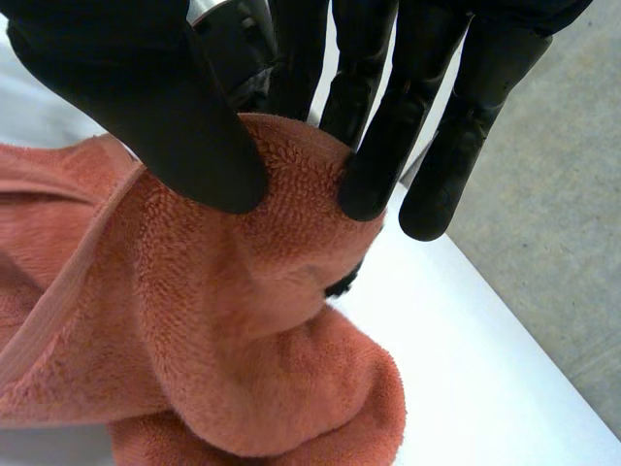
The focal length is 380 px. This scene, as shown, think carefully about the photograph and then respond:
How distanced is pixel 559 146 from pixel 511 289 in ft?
0.915

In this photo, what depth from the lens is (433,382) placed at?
1.385 ft

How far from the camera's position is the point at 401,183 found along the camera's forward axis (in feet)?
3.240

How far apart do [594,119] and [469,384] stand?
53.1 centimetres

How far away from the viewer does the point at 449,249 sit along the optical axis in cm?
78.4

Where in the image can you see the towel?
(244, 321)

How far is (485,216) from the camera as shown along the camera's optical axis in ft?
2.585

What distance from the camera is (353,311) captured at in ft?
1.484

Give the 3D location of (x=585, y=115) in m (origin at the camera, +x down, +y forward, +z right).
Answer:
(-0.205, 0.675, 0.497)

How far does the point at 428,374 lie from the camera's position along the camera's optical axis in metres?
0.428

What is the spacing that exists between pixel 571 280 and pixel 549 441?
0.295 m

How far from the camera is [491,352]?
0.536 metres

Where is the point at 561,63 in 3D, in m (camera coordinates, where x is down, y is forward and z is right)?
(-0.321, 0.732, 0.492)

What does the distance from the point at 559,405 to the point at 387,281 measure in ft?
0.951

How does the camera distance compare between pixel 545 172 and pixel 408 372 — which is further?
pixel 545 172

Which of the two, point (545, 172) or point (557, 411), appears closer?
point (557, 411)

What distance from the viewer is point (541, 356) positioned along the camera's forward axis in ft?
2.015
